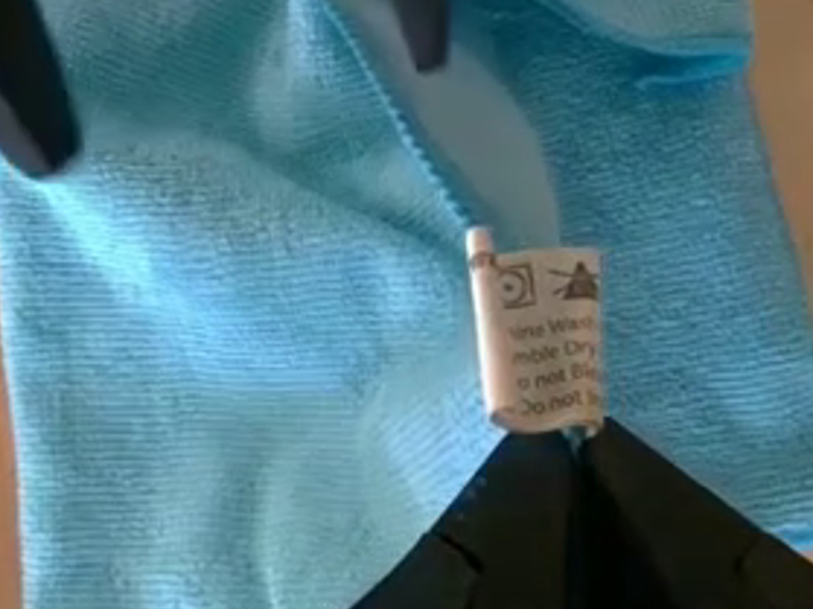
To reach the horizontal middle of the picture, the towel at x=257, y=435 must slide right.
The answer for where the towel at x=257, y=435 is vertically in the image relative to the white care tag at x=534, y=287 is down.
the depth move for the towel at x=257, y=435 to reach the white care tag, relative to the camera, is closer
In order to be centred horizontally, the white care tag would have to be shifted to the left.
